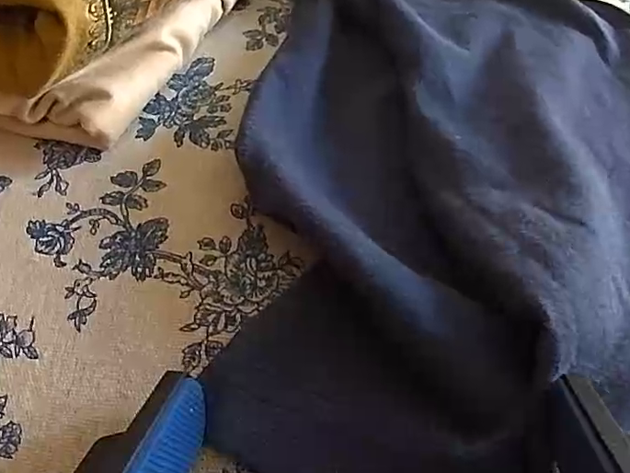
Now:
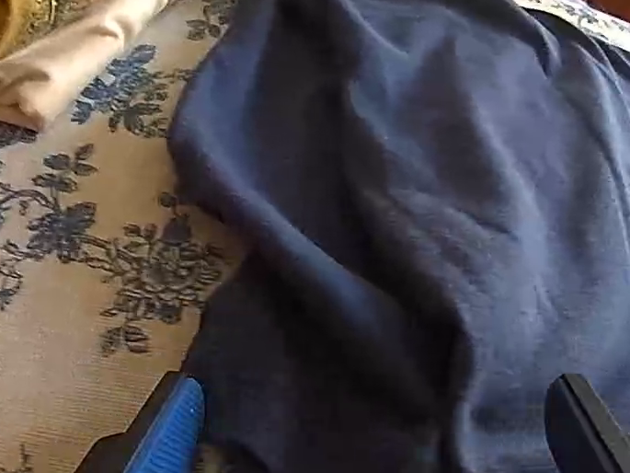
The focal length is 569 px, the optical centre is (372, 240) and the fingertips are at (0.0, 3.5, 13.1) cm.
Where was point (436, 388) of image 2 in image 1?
[517, 386]
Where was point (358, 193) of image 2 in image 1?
[431, 194]
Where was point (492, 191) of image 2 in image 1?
[564, 184]
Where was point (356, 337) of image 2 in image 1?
[427, 340]
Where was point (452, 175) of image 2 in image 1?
[523, 170]
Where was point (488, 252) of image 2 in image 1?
[567, 246]
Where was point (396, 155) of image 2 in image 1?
[468, 154]
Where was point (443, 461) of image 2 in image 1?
[523, 460]
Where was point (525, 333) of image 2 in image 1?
[606, 326]
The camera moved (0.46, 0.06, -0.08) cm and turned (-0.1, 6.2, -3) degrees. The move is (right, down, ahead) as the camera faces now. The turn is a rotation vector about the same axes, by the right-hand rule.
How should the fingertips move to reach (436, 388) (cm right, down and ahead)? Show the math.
Same point in image 1: (517, 386)
Lens distortion: too large to triangulate
Depth by eye: about 13.1 cm
Right of the camera = (x - centre x) * depth / focal length = (436 - 372) * 13.1 / 569 = 1.5 cm
Down from the camera = (y - centre y) * depth / focal length = (388 - 240) * 13.1 / 569 = 3.4 cm
Offset = (right, down, depth) - fingertips = (1.5, 3.4, 13.1) - (0.0, 3.5, 13.1) = (1.5, -0.1, 0.0) cm
Would closing now pinch that exact spot? yes
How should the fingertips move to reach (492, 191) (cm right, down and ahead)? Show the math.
Same point in image 1: (564, 184)
Lens distortion: small
Corrected for the turn = (564, 184) rotated by (0.1, -6.2, 3) degrees = (500, 193)
Parallax in x = 500 - 492 = 8 px, too small to triangulate
Depth by eye: about 17.3 cm
Right of the camera = (x - centre x) * depth / focal length = (492 - 372) * 17.3 / 569 = 3.6 cm
Down from the camera = (y - centre y) * depth / focal length = (191 - 240) * 17.3 / 569 = -1.5 cm
Offset = (right, down, depth) - fingertips = (3.6, -1.5, 17.3) - (0.0, 3.5, 13.1) = (3.6, -5.0, 4.2) cm
Would closing now pinch that exact spot? no
